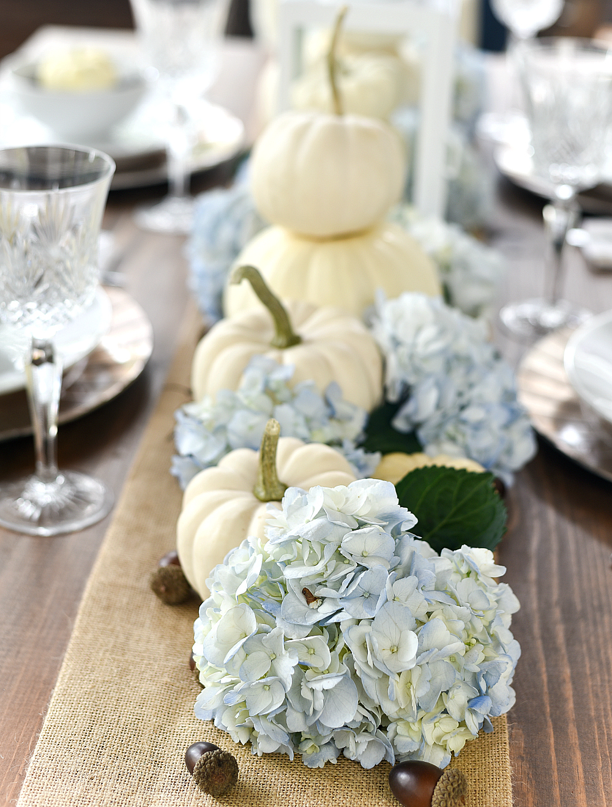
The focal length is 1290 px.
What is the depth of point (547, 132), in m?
1.017
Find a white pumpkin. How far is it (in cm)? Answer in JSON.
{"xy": [335, 268], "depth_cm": 93.3}
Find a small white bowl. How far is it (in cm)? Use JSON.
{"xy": [78, 104], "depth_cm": 127.7}
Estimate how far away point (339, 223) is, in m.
0.929
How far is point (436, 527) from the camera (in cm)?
74.4
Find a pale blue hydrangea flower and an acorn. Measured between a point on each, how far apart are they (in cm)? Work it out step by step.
Pale blue hydrangea flower: pixel (353, 634), depth ≈ 64.7 cm
Acorn: pixel (212, 768), depth ≈ 65.0 cm
Gap across the image ≈ 9.9 cm
Depth gap = 65.0 − 64.7 = 0.3 cm
Total distance = √(gap across the image² + depth gap²) = √(9.9² + 0.3²) = 9.9 cm
